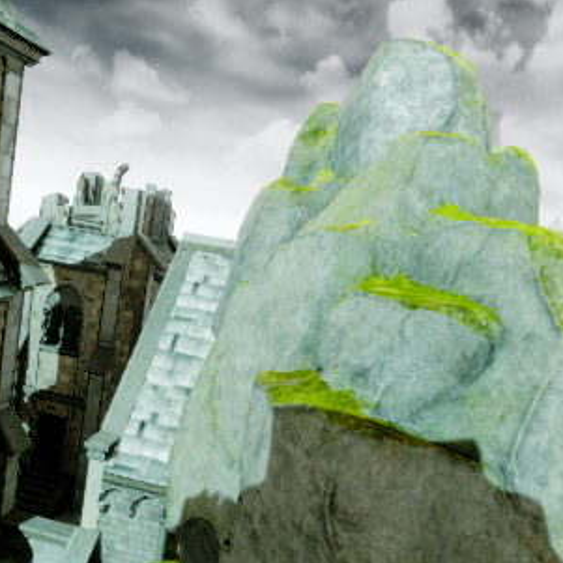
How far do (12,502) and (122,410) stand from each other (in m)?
4.20

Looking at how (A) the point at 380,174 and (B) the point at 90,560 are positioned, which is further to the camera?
(B) the point at 90,560

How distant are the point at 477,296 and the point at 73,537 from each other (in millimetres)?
14163

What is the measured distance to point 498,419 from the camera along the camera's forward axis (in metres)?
5.36

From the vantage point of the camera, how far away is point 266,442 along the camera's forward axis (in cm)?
585

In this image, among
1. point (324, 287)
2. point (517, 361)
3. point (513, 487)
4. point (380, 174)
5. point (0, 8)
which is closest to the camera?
point (513, 487)

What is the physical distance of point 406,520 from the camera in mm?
5095

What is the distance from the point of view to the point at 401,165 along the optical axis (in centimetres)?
745

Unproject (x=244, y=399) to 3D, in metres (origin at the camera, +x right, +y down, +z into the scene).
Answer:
(-0.48, 1.50, 7.47)

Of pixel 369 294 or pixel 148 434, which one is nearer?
pixel 369 294

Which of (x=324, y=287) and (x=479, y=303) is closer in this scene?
(x=479, y=303)

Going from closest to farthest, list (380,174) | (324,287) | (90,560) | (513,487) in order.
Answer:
(513,487)
(324,287)
(380,174)
(90,560)

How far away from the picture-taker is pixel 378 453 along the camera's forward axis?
16.8 ft

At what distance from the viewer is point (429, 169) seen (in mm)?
7282

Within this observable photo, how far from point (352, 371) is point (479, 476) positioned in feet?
4.97

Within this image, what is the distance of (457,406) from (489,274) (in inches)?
53.1

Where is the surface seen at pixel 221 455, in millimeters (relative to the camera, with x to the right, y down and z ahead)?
(-755, 2189, 7352)

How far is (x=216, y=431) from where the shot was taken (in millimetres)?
7713

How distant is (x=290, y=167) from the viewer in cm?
1088

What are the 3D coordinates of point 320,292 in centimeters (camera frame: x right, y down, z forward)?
(44, 15, 692)

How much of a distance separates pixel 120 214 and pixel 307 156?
55.7 ft

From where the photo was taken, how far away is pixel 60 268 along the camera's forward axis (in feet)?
84.7

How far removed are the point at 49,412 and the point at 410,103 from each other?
22.5 metres
